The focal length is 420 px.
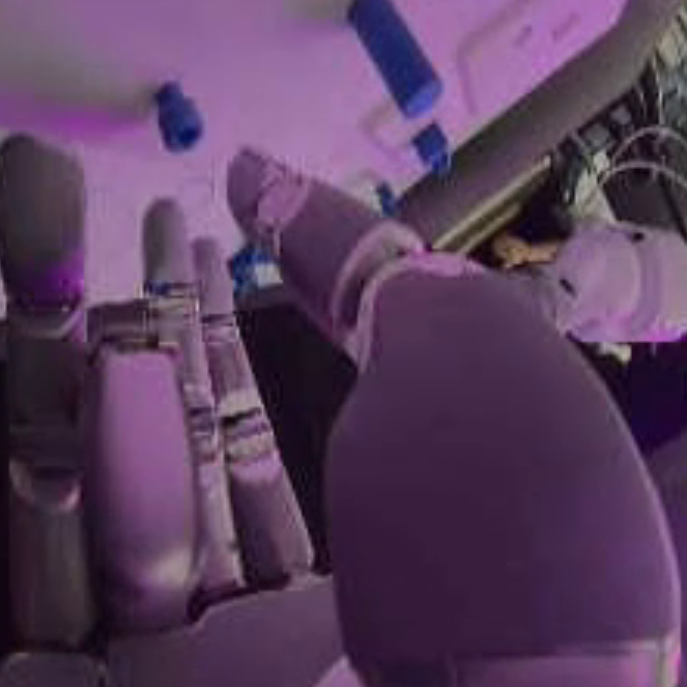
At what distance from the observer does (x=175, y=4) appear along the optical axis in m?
0.100

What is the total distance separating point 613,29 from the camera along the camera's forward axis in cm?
31.1

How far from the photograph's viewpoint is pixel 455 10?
17.8cm

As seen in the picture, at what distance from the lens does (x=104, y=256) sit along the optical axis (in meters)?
0.185

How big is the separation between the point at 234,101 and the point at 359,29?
0.055 metres

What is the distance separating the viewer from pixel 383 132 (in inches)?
9.77

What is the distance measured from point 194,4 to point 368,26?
0.057 meters

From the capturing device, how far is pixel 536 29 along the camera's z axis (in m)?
0.221

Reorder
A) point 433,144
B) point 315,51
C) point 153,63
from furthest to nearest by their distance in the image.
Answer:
point 433,144 → point 315,51 → point 153,63

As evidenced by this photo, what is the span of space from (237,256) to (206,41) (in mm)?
162

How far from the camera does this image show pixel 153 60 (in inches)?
4.37

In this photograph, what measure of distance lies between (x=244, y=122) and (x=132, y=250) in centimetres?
8.3

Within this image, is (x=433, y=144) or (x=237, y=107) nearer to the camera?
(x=237, y=107)

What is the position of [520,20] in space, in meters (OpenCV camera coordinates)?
(0.103, -0.147, 0.200)

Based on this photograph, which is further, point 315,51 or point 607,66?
point 607,66

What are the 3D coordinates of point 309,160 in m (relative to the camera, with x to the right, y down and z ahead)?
(-0.019, -0.084, 0.229)

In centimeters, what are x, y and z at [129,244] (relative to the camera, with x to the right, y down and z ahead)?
(-10.7, -4.0, 19.0)

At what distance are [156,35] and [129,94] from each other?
20mm

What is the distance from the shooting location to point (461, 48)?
212mm

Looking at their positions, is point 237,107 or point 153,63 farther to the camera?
point 237,107

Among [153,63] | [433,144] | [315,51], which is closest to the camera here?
[153,63]

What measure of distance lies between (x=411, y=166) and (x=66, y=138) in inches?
10.48

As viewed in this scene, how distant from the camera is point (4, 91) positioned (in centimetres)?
8.4
